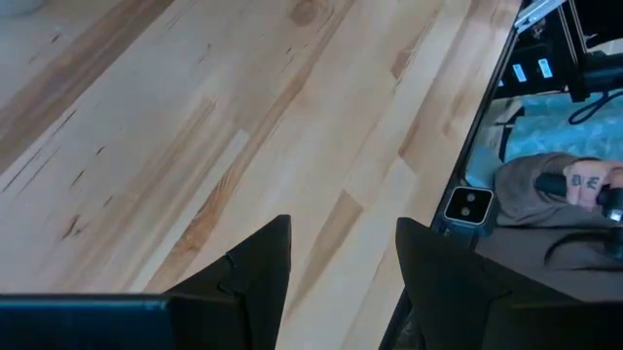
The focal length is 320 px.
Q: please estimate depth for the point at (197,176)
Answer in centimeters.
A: Around 19.7 centimeters.
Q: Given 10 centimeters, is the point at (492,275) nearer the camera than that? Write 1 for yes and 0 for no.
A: 1
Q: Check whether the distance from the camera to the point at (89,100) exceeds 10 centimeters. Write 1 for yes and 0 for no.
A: 1
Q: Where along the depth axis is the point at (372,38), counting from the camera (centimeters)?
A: Around 28.6 centimeters.
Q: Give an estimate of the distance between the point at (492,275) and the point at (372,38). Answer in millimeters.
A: Around 267 millimeters.
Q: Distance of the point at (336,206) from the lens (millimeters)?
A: Around 268 millimeters.
